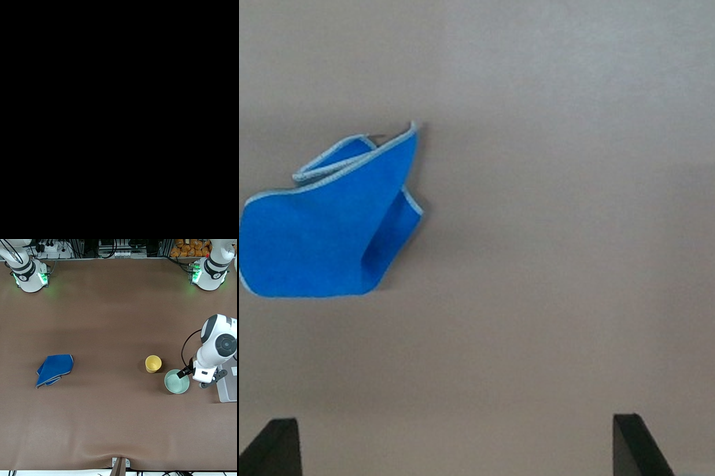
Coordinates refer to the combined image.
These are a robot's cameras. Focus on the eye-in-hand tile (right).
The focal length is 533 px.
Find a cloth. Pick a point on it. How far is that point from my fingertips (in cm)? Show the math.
Where the fingertips would meet: pixel (459, 423), depth ≈ 16.4 cm
Cloth: pixel (327, 228), depth ≈ 49.7 cm
Forward = object depth - fingertip depth = 49.7 - 16.4 = 33.3 cm
Right of the fingertips ≈ -14.6 cm
Down from the fingertips ≈ -6.1 cm
Straight-line distance = √(forward² + right² + down²) = √(33.3² + (-14.6)² + (-6.1)²) = 36.9 cm
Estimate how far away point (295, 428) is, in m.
0.158
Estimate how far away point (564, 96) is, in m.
0.495
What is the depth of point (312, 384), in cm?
57.9
